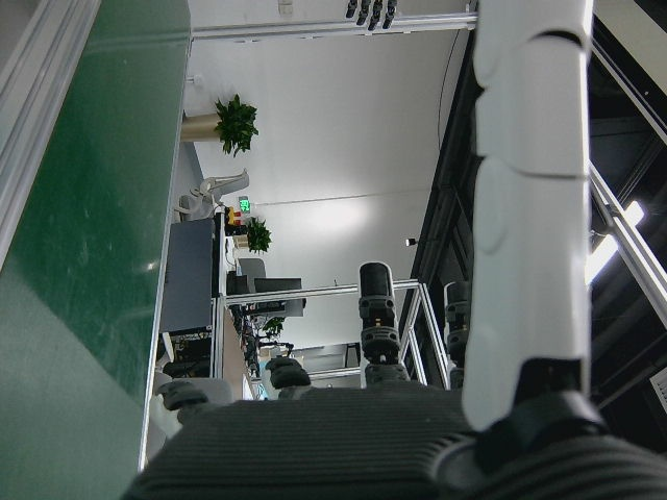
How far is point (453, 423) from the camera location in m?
0.08

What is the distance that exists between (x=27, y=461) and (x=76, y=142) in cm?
22.7

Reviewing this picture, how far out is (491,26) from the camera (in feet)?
0.27

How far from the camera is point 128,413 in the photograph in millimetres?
419

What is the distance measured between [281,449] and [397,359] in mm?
130

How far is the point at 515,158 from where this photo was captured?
0.246 feet

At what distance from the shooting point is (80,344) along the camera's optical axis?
33.9cm

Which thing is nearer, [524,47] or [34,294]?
[524,47]

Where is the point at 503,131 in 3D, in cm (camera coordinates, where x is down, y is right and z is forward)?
(-2.0, 2.7, 7.8)

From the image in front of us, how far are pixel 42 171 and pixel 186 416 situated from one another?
240 millimetres

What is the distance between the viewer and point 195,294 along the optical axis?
114.5cm

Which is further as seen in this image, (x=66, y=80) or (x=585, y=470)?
(x=66, y=80)

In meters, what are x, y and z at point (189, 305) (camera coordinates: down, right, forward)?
(0.122, -0.341, 1.132)

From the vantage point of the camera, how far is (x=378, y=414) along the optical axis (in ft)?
0.28

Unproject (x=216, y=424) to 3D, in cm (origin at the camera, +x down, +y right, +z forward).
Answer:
(3.0, -2.1, 8.4)

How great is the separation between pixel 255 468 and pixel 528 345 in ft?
0.15

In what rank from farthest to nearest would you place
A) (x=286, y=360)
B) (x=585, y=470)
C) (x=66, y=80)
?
(x=66, y=80), (x=286, y=360), (x=585, y=470)

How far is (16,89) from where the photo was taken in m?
0.29

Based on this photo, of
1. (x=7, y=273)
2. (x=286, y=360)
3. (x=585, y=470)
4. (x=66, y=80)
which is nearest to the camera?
(x=585, y=470)

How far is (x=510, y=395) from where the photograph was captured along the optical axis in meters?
0.07

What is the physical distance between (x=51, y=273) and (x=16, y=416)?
9.2 centimetres

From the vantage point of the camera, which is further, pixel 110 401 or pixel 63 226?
pixel 110 401
